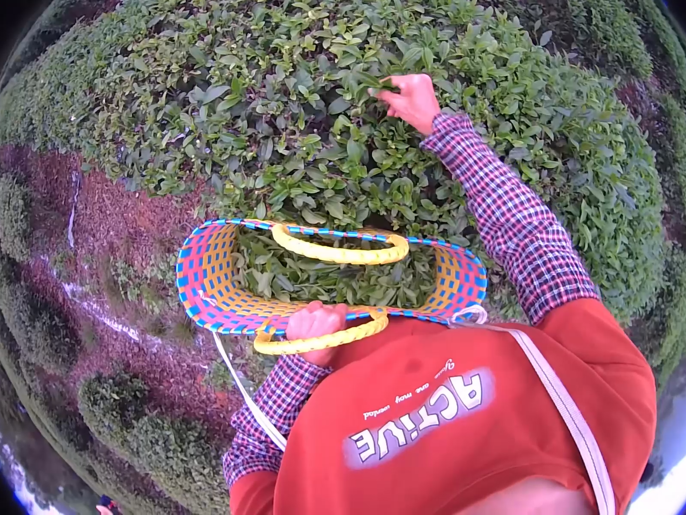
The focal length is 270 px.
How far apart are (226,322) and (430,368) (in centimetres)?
32.2

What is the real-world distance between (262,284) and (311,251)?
29.5 cm

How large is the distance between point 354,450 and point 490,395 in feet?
0.388

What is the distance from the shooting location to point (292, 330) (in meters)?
0.343

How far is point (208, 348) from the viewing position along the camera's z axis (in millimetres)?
1495

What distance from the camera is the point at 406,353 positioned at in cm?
25.0

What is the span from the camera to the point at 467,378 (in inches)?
7.30

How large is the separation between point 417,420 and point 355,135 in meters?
0.376

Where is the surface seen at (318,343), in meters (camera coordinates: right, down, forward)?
(-0.023, 0.079, 0.234)

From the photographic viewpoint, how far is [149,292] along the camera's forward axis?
58.17 inches

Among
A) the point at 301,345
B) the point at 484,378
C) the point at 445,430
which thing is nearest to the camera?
the point at 445,430

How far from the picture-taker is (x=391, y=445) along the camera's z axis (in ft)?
0.541

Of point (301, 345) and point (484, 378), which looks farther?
point (301, 345)

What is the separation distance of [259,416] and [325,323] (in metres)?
0.160

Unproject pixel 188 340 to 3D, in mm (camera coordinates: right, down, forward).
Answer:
(-964, 504, 1376)

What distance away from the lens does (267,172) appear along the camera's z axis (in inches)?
17.00

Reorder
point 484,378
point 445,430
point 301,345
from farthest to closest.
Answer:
point 301,345 → point 484,378 → point 445,430

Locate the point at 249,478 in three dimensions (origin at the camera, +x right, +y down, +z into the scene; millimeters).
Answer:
(-115, 259, 216)

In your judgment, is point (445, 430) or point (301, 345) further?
point (301, 345)

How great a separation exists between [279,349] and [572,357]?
0.866 feet

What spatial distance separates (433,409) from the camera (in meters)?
0.170

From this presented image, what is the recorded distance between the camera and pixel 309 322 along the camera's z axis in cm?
33.8
